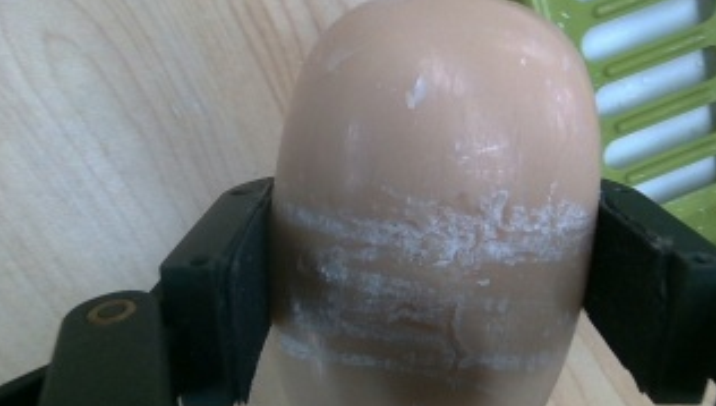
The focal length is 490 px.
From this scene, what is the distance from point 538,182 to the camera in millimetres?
66

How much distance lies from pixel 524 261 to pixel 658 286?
0.063 feet

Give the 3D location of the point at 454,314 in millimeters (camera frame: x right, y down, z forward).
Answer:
(14, 16, 69)

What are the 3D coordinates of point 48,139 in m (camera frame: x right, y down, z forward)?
(-0.086, -0.018, 0.144)

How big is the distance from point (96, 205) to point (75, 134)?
21 millimetres

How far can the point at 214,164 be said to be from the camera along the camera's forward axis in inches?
5.89

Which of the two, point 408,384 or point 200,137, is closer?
point 408,384

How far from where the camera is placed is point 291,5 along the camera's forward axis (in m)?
0.137

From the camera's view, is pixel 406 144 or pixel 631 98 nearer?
pixel 406 144

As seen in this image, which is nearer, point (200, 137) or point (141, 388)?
point (141, 388)

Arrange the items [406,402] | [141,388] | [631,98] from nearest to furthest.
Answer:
[141,388] → [406,402] → [631,98]

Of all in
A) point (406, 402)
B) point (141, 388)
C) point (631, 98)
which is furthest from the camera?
point (631, 98)

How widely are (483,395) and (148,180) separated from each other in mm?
116

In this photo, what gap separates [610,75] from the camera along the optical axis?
0.140 metres

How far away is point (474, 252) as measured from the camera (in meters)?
0.067

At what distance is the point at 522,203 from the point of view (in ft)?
0.217

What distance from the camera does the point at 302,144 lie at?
0.232 ft

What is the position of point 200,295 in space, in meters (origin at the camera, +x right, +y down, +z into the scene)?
(-0.020, 0.012, 0.065)

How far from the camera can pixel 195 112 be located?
14.4cm

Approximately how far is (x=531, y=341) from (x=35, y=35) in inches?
5.64

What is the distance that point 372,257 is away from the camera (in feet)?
0.224
